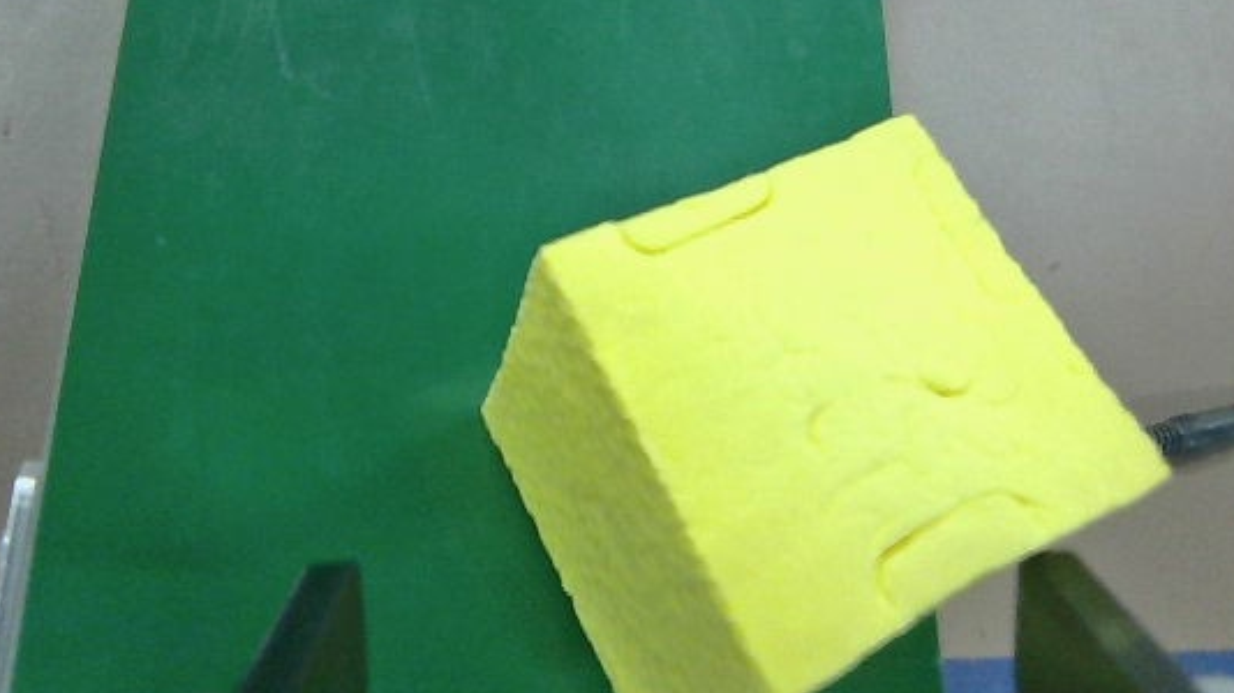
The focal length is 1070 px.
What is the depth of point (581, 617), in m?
0.169
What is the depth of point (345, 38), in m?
0.195
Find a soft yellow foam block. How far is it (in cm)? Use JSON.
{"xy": [791, 403], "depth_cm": 13.1}
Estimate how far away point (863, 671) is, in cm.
18.4
